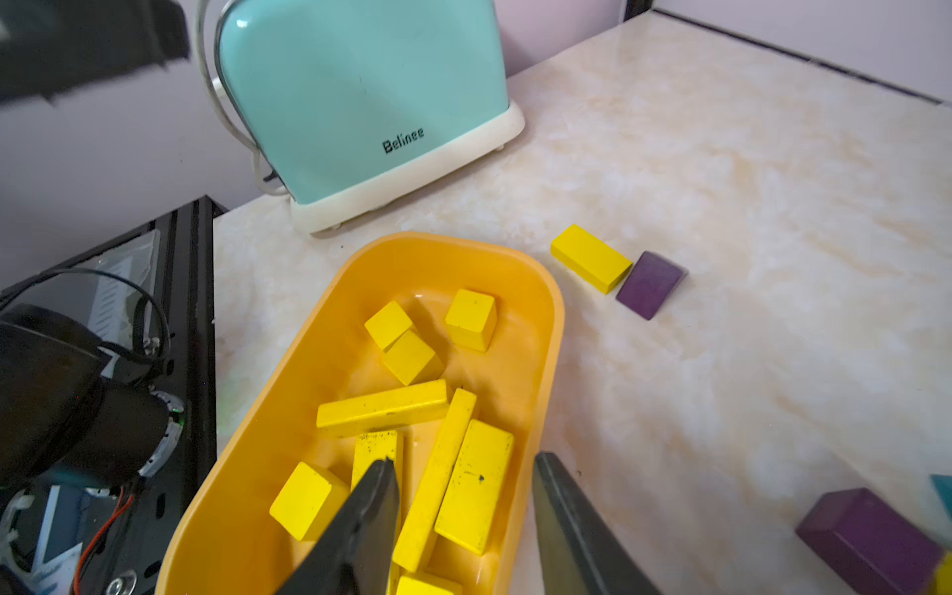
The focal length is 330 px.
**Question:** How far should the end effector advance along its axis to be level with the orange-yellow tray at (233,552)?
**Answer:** 4.1cm.

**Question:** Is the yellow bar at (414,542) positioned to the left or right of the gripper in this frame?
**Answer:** Left.

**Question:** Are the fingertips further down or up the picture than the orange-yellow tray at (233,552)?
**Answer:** Up.

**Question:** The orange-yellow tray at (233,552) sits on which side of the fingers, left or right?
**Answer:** Left.

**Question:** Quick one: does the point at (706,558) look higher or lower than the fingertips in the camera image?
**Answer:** Lower.

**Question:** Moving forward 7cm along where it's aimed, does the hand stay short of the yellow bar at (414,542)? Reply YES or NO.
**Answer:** NO.

